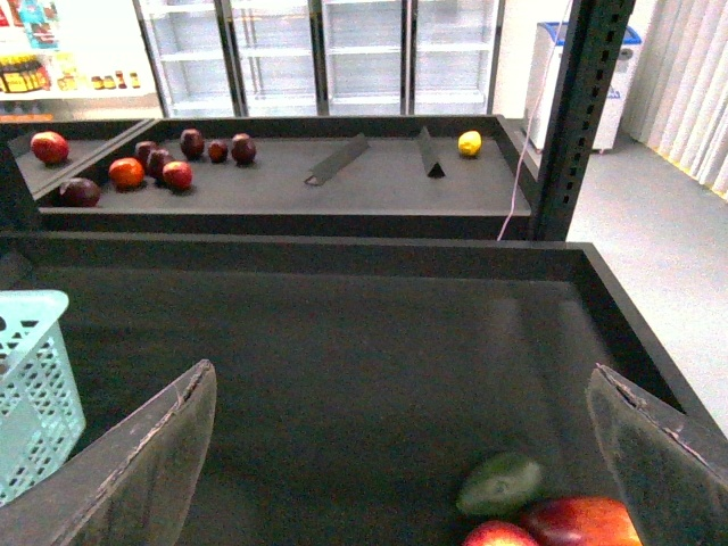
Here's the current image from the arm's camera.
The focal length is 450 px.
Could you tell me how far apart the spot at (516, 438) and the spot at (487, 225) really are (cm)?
~46.6 cm
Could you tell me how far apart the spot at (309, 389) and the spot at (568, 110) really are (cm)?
~59.2 cm
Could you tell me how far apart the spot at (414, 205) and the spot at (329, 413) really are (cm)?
~63.4 cm
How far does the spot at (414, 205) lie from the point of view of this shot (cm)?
Roughly 109.6 cm.
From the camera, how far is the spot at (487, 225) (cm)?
Its depth is about 90.9 cm.
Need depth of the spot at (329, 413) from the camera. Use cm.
59.9 cm, roughly.
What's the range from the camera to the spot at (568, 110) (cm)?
Roughly 72.2 cm from the viewpoint.
